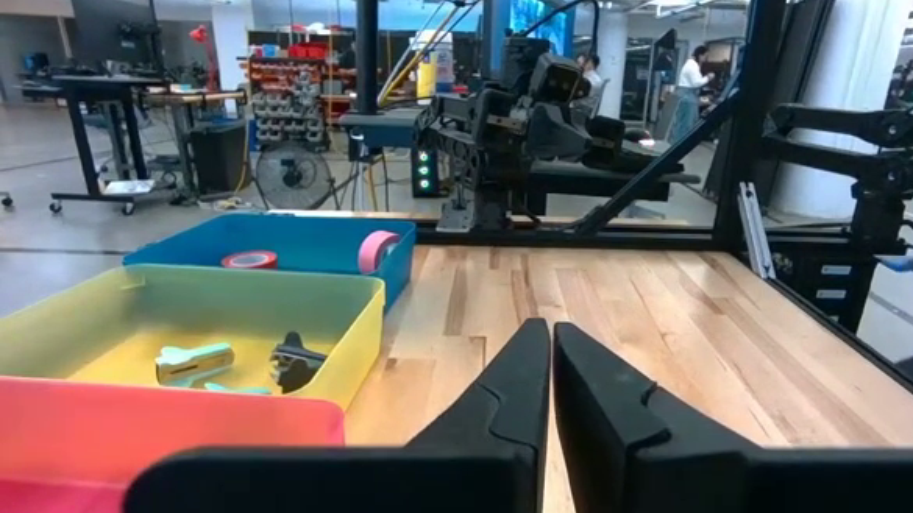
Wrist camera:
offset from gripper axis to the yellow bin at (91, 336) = left 0.308 m, down 0.123 m
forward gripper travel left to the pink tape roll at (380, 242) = 0.324 m
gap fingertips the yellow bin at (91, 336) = 0.399 m
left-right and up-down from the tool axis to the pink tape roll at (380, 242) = left 0.120 m, down 0.086 m
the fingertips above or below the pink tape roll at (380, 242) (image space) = below
